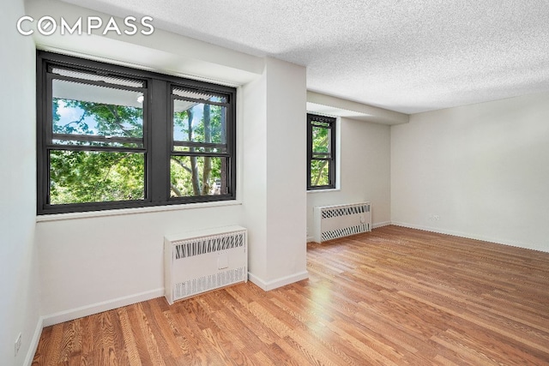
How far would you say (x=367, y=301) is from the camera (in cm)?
276

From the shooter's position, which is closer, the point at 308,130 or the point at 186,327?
the point at 186,327

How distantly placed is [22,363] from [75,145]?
67.6 inches

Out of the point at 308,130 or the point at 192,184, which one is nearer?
the point at 192,184

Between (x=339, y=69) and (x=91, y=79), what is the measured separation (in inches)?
109

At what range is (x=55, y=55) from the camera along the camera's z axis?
2.39 metres

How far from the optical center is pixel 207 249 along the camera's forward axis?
2.93m

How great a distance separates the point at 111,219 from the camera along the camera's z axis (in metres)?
2.60

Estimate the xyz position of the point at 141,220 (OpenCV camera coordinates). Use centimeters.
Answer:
(-136, 38, 276)

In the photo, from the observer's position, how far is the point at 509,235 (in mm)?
4820

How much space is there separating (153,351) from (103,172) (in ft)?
5.78

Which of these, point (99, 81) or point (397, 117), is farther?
point (397, 117)

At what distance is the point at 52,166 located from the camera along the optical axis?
98.4 inches

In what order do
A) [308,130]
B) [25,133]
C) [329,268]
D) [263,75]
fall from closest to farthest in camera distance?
1. [25,133]
2. [263,75]
3. [329,268]
4. [308,130]

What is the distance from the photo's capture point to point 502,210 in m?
4.88

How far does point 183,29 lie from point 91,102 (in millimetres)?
1163

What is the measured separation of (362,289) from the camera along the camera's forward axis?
304 cm

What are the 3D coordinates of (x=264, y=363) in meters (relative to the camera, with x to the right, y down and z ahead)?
(-0.07, 1.26, 1.88)

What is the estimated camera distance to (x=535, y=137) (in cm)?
450

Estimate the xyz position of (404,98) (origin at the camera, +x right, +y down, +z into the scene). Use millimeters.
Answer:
(2274, -1486, 4734)

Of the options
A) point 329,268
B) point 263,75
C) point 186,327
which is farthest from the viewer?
point 329,268

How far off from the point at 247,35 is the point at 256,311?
261cm

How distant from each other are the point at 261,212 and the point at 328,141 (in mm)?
2977
